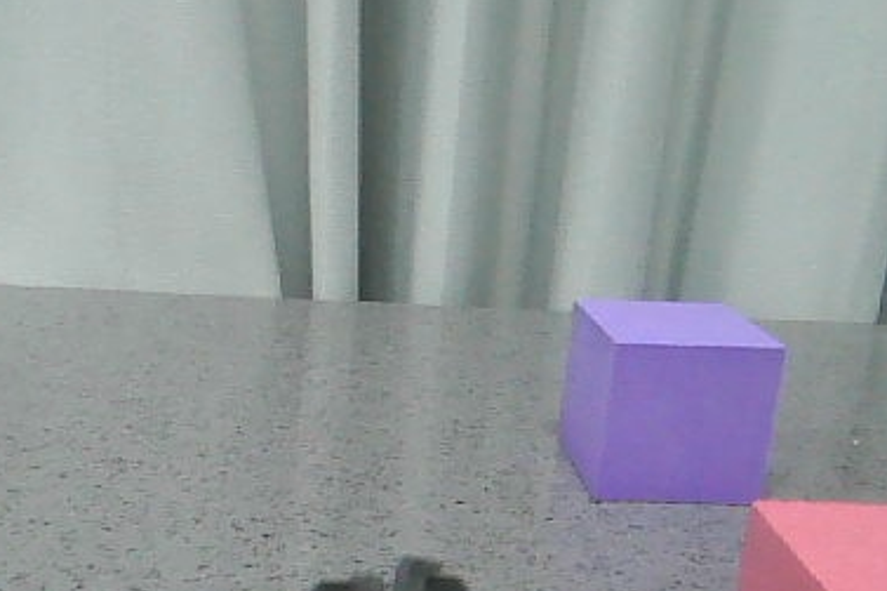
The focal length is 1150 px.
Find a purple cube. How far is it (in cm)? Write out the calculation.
Pixel: (674, 380)
Edge pixels: (562, 396), (774, 409)
Span in the image = sqrt((774 - 562)**2 + (409 - 396)**2) = 212 px
Real span ~ 8.1 cm
Distance = focal length * real span / span in the image = 1150 * 8.1 / 212 = 43.9 cm
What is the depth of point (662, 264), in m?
0.704
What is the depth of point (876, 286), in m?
0.681
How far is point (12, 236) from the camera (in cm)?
64.7
